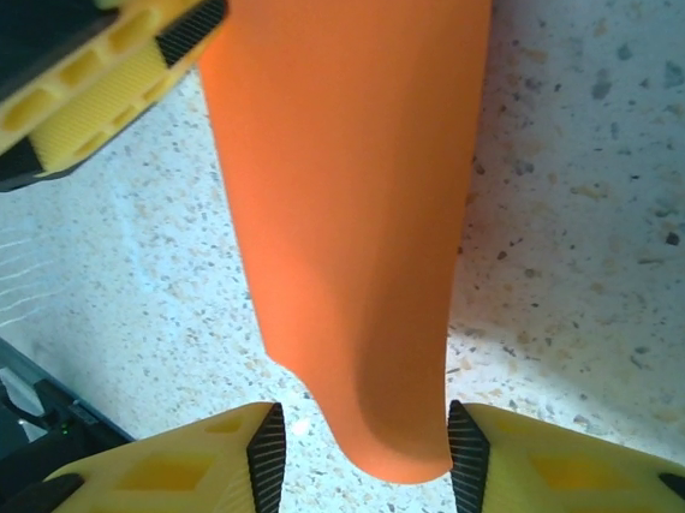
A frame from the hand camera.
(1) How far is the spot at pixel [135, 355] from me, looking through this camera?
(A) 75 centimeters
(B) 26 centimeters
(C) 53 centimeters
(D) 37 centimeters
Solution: B
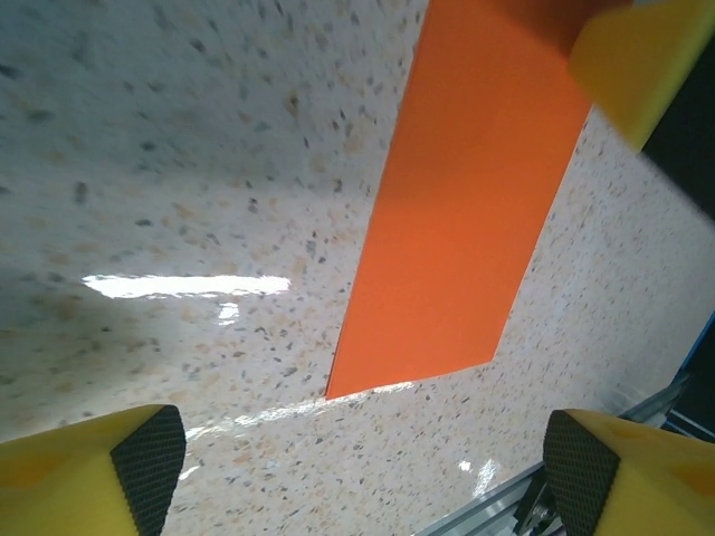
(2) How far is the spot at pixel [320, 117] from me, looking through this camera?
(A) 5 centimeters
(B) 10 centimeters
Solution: B
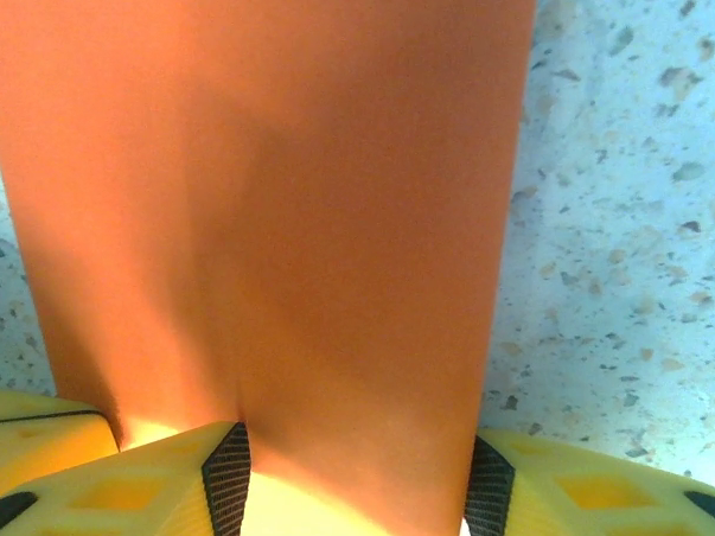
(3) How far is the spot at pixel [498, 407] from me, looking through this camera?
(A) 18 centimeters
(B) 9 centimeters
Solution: B
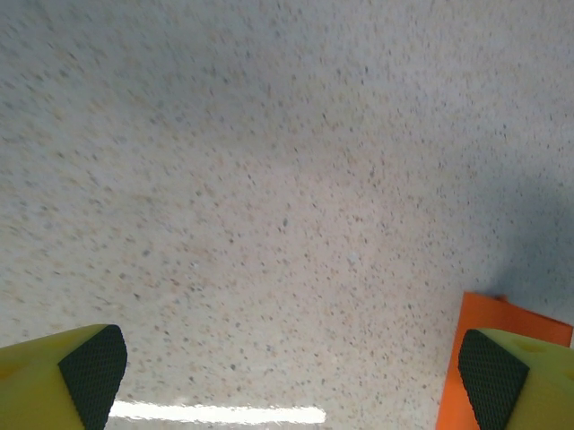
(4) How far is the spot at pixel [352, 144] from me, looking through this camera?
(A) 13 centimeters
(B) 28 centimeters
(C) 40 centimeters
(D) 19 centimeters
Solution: B
